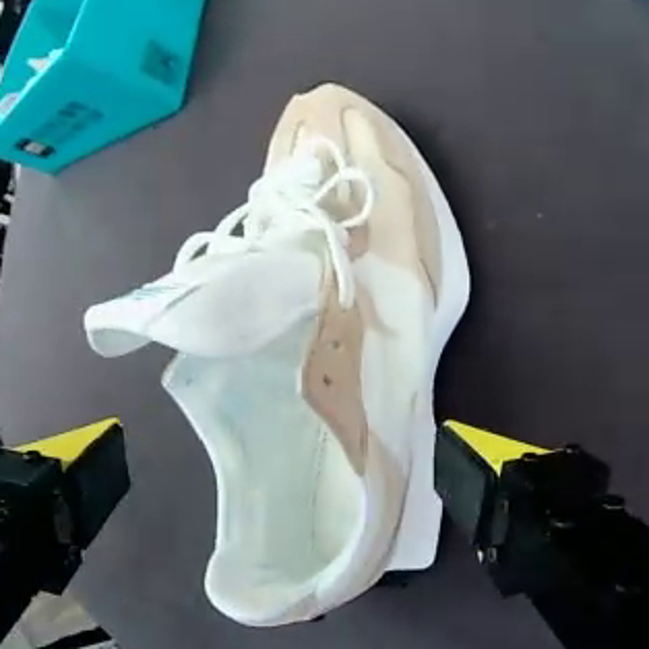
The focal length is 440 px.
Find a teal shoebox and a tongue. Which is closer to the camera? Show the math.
Teal shoebox: at (98, 63), depth ≈ 33.7 cm
Tongue: at (226, 304), depth ≈ 13.4 cm
Depths: 13.4 < 33.7
Closer: tongue
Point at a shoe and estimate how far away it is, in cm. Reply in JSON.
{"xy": [308, 315], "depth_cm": 15.5}
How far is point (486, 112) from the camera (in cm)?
22.6
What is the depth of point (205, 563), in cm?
30.3
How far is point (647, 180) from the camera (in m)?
0.163
